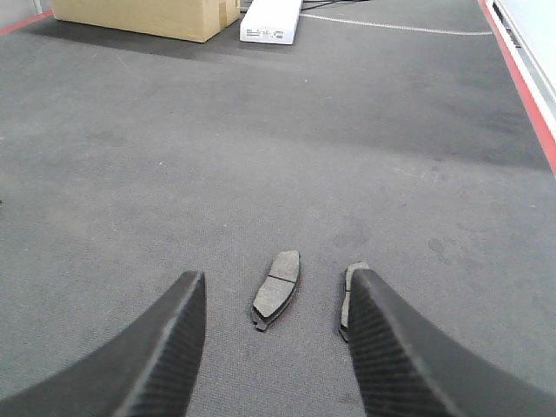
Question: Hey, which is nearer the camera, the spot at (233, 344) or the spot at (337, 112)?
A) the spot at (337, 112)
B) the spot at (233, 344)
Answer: B

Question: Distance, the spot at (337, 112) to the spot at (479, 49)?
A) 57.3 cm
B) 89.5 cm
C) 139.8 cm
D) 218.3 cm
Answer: A

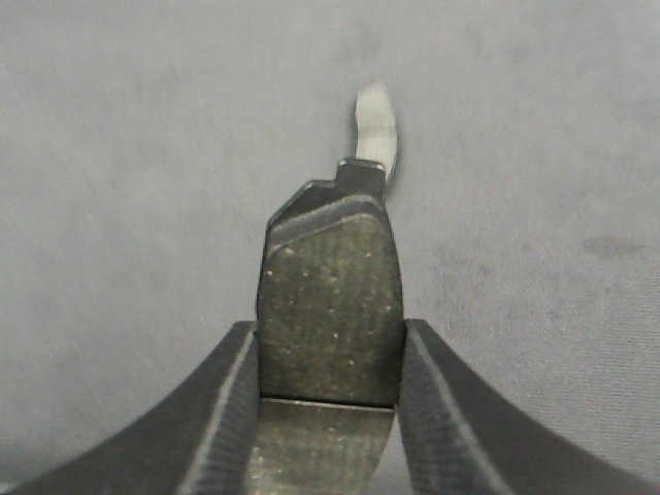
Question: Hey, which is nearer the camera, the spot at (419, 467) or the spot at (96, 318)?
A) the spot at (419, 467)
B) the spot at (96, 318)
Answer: A

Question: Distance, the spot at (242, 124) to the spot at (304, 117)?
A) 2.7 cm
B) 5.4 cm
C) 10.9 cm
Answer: B

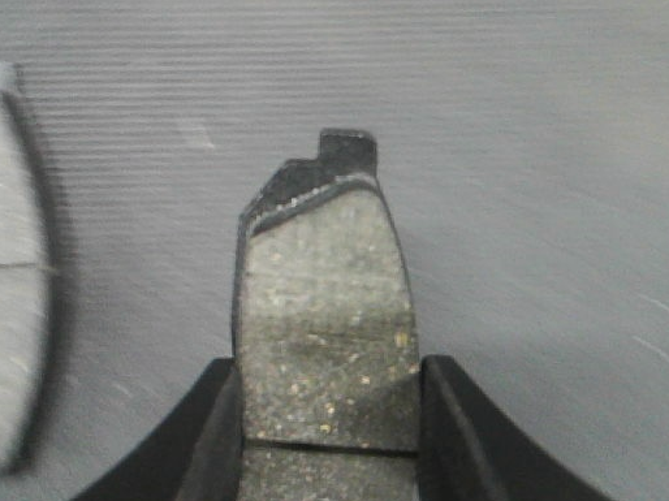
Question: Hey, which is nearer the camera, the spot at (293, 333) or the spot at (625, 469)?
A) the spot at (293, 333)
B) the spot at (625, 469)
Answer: A

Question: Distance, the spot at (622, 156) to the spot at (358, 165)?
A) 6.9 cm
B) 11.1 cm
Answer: B

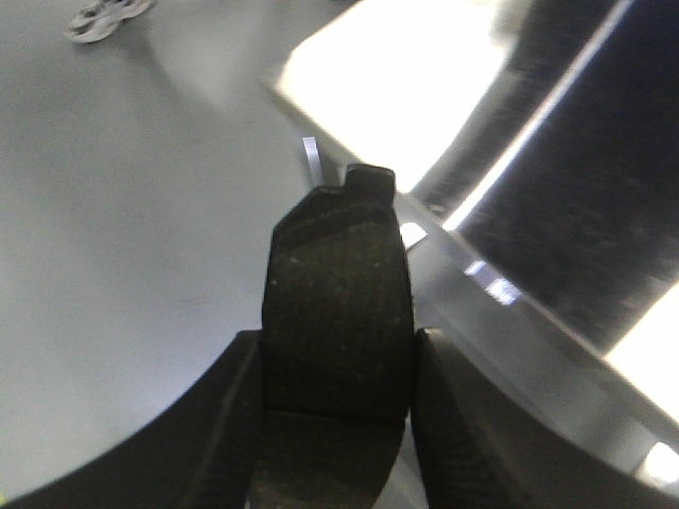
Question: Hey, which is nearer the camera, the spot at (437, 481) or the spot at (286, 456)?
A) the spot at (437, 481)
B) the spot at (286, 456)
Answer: A

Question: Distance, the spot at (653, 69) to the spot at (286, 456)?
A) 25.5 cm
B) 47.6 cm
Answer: B

